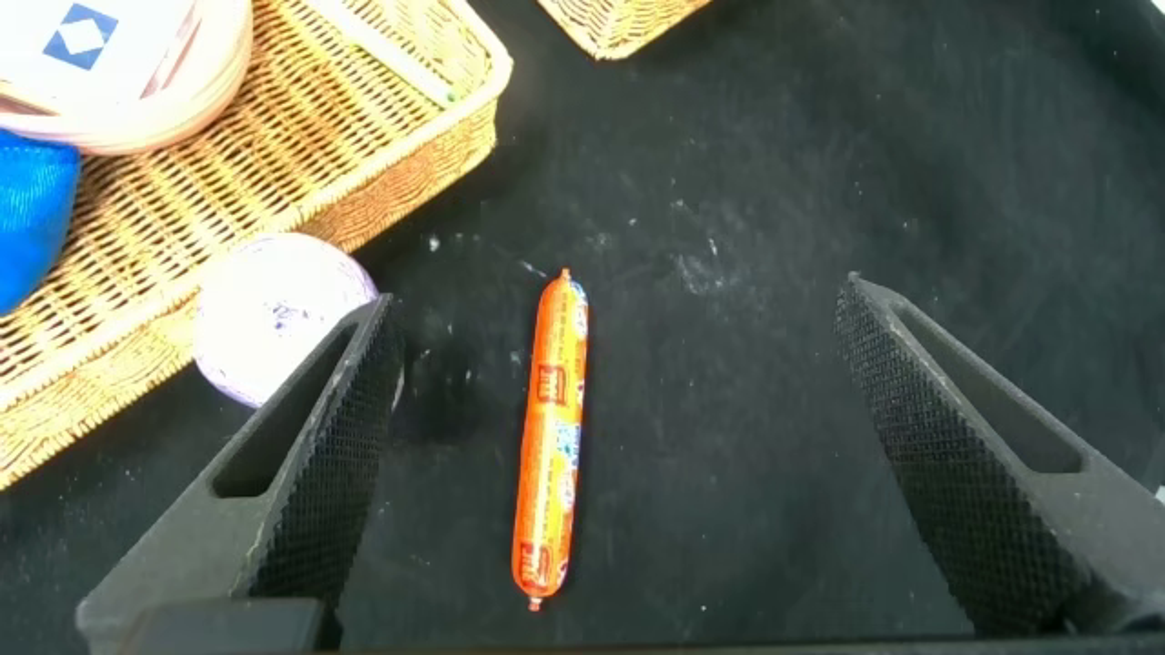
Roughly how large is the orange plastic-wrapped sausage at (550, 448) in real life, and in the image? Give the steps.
True size: about 17.6 cm
Opposite edges: (535, 610), (567, 272)
Apparent size = sqrt((567 - 535)^2 + (610 - 272)^2) = 340 px
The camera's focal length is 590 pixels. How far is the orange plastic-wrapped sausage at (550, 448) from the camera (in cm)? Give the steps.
Depth = focal length * true size / apparent size = 590 * 17.6 / 340 = 30.5 cm
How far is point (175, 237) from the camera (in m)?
0.304
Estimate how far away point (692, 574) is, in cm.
32.1
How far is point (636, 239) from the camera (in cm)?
37.4
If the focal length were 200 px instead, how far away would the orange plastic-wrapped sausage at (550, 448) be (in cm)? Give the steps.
Depth = focal length * true size / apparent size = 200 * 17.6 / 340 = 10.4 cm
